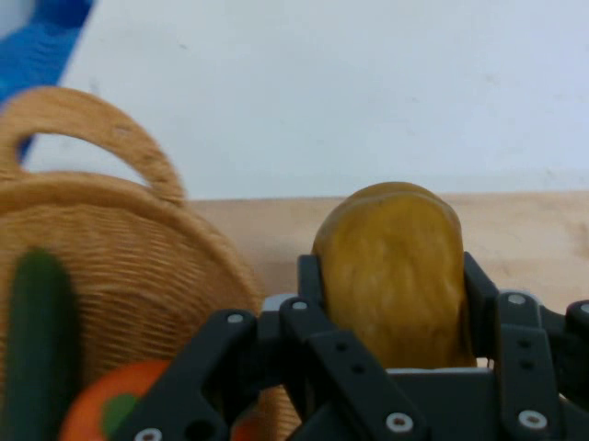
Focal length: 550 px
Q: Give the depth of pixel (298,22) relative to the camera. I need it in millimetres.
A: 457 mm
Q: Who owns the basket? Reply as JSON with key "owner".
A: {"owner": "can't tell from the photo"}
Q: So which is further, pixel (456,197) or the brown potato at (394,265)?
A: pixel (456,197)
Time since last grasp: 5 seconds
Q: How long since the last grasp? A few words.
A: 5 seconds
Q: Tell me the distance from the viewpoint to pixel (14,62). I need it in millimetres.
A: 537 mm
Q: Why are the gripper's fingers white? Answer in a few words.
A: They're black, not white.
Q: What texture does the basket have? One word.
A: Woven
